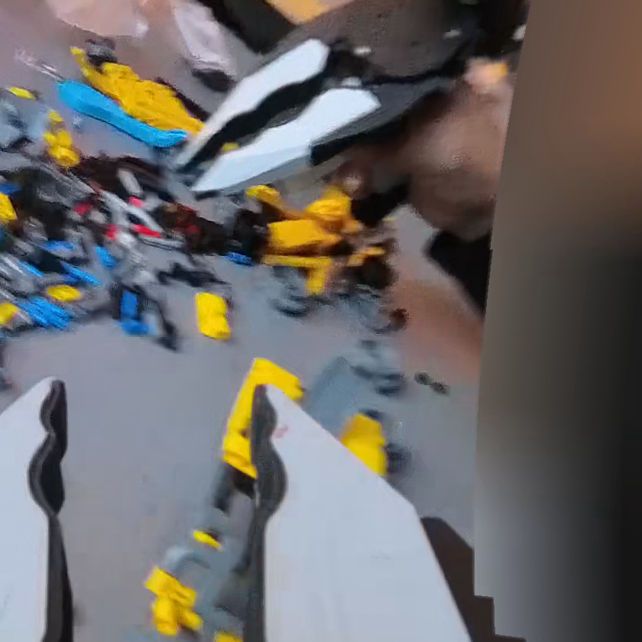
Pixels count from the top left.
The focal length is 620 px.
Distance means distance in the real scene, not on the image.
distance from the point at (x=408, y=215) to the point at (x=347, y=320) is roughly 25.7cm
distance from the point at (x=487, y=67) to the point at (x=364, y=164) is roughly 10.9cm
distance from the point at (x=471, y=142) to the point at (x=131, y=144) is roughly 22.6cm
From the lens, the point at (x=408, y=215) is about 68.6cm away.
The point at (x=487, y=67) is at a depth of 46.6cm.
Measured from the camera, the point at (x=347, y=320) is 45.7cm away.
